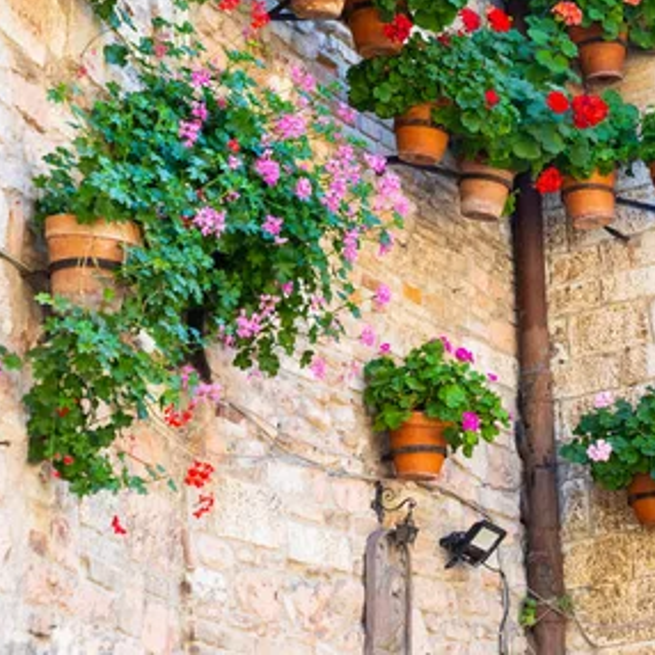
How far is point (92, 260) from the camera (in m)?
4.977
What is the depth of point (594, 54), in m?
7.578
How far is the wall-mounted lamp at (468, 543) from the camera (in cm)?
674.2
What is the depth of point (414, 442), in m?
6.484
